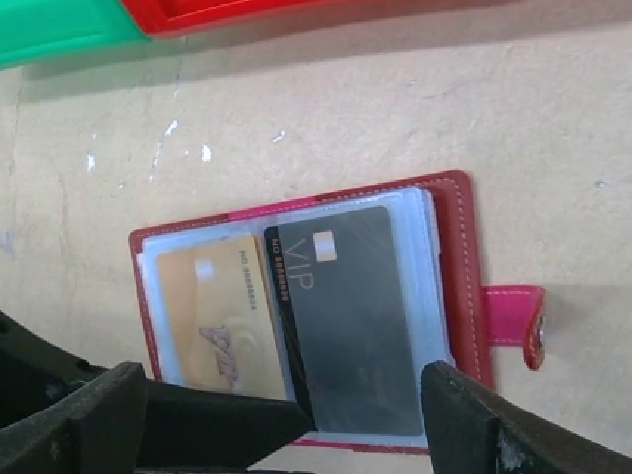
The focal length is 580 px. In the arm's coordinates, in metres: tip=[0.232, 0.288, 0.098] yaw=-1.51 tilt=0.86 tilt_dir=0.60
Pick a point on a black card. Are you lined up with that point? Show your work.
Black card: at (334, 268)
Spot straight below the gripper: (388, 325)
Error right in the picture ≈ -0.021 m
Error up in the picture ≈ 0.019 m
Picture right, in the arm's axes = (cos(yaw), sin(yaw)) = (cos(-1.51), sin(-1.51)) = (0.061, -0.998)
Picture up, in the arm's axes = (-sin(yaw), cos(yaw)) = (0.998, 0.061)
Move = error right × picture right + error up × picture up = -0.021 × (0.061, -0.998) + 0.019 × (0.998, 0.061) = (0.018, 0.022) m
New position = tip + move = (0.232, 0.288) + (0.018, 0.022) = (0.250, 0.310) m
Distance to move = √(0.018² + 0.022²) = 0.028 m
Lined up (within 0.02 m)? 0.028 ≥ 0.02, so no
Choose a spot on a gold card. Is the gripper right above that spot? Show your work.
Gold card: at (213, 282)
Spot straight below the gripper: (388, 325)
Error right in the picture ≈ -0.083 m
Error up in the picture ≈ 0.010 m
Picture right, in the arm's axes = (cos(yaw), sin(yaw)) = (cos(-1.51), sin(-1.51)) = (0.061, -0.998)
Picture up, in the arm's axes = (-sin(yaw), cos(yaw)) = (0.998, 0.061)
Move = error right × picture right + error up × picture up = -0.083 × (0.061, -0.998) + 0.010 × (0.998, 0.061) = (0.005, 0.083) m
New position = tip + move = (0.232, 0.288) + (0.005, 0.083) = (0.237, 0.371) m
Distance to move = √(0.005² + 0.083²) = 0.083 m
Lined up (within 0.02 m)? 0.083 ≥ 0.02, so no
